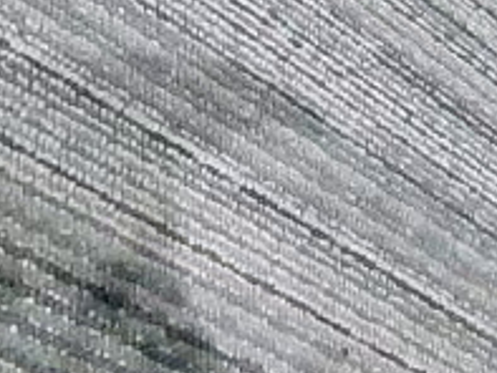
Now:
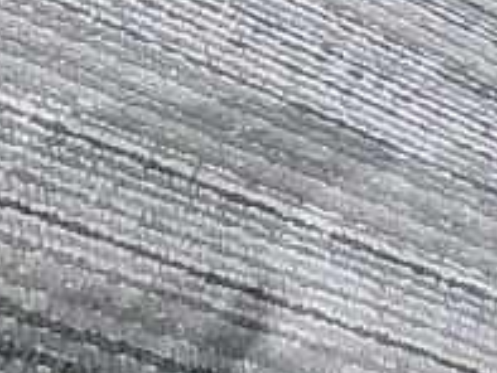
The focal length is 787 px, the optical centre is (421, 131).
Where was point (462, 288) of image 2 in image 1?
[353, 256]
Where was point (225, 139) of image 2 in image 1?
[159, 82]
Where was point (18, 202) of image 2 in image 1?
out of view
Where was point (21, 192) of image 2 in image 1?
out of view
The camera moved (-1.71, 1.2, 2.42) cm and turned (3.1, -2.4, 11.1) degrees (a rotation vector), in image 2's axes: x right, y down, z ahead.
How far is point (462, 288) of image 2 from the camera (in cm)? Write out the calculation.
In image 1: (353, 256)
Lens distortion: small
Corrected for the turn = (353, 256) rotated by (-3.1, 2.4, -11.1) degrees = (415, 307)
Parallax in x = 415 − 462 = -47 px
Pixels from centre = 415 − 421 = -6 px
Depth = (focal length × move right − pixels from centre × move ahead) / parallax = (787 × (-1.71) − (-6) × 2.42) / (-47) = (-1345.77 − (-14.52)) / (-47) = -1331.25 / (-47) = 28.3 cm
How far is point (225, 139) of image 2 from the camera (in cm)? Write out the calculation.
In image 1: (159, 82)
Lens distortion: small
Corrected for the turn = (159, 82) rotated by (-3.1, 2.4, -11.1) degrees = (195, 172)
Parallax in y = 172 − 139 = 33 px
Pixels from centre = 172 − 131 = 41 px
Depth = (focal length × move down − pixels from centre × move ahead) / parallax = (787 × 1.2 − 41 × 2.42) / 33 = (944.4 − 99.22) / 33 = 845.18 / 33 = 25.6 cm
